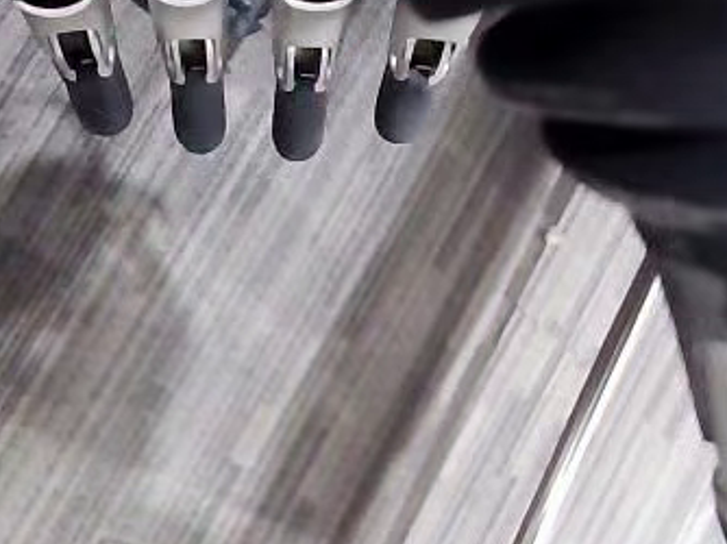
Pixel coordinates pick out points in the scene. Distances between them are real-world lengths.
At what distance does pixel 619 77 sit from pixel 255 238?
64.3 cm

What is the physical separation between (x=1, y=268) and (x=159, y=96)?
22.0 centimetres

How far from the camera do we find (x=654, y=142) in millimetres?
74

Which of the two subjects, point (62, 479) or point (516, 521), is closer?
point (62, 479)

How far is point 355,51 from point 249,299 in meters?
0.29

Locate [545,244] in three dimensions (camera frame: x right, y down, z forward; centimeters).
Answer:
(23.6, -3.4, 91.7)

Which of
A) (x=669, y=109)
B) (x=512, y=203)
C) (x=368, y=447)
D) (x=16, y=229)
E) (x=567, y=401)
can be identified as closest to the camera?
(x=669, y=109)

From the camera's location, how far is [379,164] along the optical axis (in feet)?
2.52

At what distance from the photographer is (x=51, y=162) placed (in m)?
0.58

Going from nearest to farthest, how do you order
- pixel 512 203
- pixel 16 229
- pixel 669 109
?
1. pixel 669 109
2. pixel 16 229
3. pixel 512 203

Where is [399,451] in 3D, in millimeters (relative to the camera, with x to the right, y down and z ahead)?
(44, 224, 826)

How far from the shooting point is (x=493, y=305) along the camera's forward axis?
88.1 cm

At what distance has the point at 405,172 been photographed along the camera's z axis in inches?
31.03

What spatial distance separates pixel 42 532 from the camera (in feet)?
1.98

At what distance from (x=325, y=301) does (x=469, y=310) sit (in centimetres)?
20.8

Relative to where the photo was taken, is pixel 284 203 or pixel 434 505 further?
pixel 434 505

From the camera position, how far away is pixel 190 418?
0.68 meters

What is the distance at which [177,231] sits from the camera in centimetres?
64.9

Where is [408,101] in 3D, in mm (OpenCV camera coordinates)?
(10, -40, 161)

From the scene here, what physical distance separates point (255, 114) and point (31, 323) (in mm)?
304

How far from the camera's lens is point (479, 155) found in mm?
842

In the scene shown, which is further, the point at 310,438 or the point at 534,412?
the point at 534,412

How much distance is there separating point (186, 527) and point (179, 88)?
0.63 m
